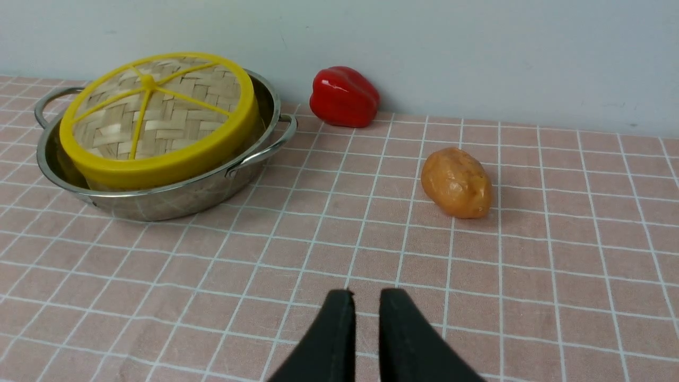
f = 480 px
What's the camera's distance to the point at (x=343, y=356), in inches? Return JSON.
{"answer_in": 4}

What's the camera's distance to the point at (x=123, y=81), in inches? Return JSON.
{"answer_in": 23}

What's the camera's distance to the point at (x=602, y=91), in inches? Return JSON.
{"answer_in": 24}

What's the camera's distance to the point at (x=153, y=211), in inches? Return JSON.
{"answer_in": 20}

